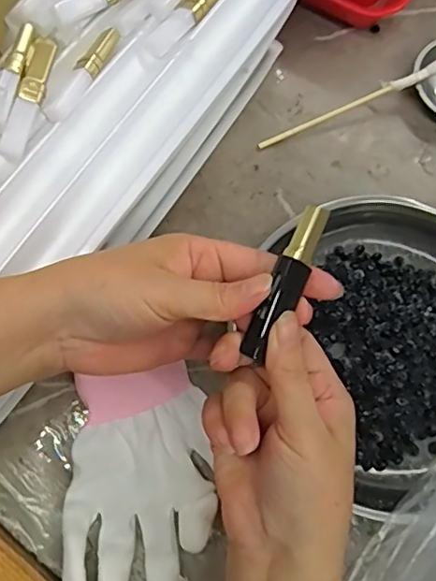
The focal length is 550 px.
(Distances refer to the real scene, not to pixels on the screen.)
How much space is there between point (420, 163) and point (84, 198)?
26.2 cm

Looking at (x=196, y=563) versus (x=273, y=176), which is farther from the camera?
(x=273, y=176)

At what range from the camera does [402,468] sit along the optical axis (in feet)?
1.186

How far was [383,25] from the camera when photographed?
0.463 m

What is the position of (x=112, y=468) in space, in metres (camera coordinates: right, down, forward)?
(-0.066, 0.111, 0.345)

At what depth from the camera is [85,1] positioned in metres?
0.338

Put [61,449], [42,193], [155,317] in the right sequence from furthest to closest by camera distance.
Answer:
[61,449]
[42,193]
[155,317]

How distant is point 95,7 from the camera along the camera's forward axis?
0.345m

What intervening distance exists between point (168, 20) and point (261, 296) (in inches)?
8.14

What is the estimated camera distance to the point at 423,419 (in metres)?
0.373

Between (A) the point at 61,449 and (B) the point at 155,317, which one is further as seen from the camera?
(A) the point at 61,449

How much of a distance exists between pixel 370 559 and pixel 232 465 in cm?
10.7

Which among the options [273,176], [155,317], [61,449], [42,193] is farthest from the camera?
[273,176]

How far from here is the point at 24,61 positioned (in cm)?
32.2

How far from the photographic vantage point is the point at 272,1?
36.2 centimetres

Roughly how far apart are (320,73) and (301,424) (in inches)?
12.29

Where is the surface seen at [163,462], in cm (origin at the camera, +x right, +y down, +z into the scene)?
(-3.5, 10.8, 34.9)

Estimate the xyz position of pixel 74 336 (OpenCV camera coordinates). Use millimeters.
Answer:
(-69, 22, 262)

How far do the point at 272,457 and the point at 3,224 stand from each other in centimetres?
20.1

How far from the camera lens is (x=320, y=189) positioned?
0.421 meters

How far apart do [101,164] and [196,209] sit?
3.86 inches

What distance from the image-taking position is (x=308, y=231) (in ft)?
0.900

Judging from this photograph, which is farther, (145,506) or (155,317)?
(145,506)
